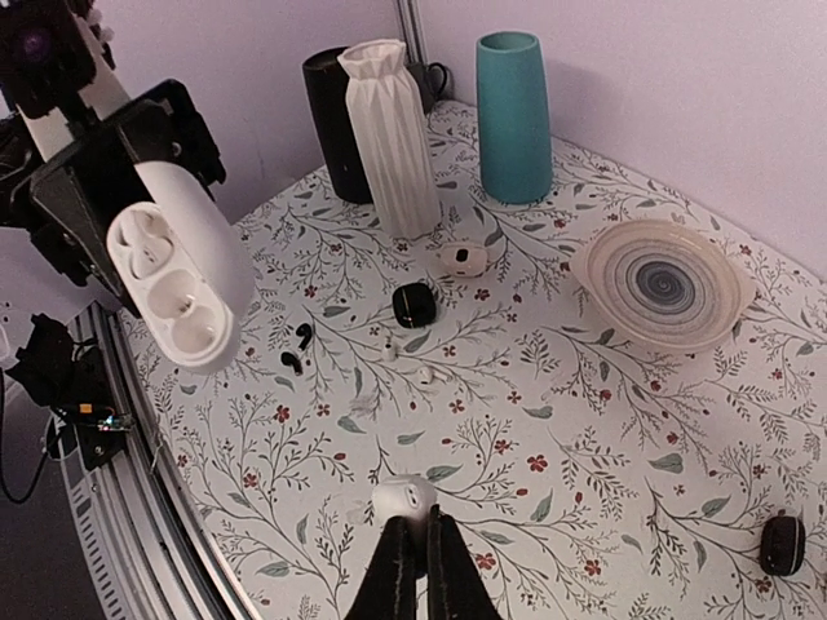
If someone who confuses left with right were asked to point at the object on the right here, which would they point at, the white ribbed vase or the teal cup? The white ribbed vase.
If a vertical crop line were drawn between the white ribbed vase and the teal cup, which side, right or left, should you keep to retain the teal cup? Right.
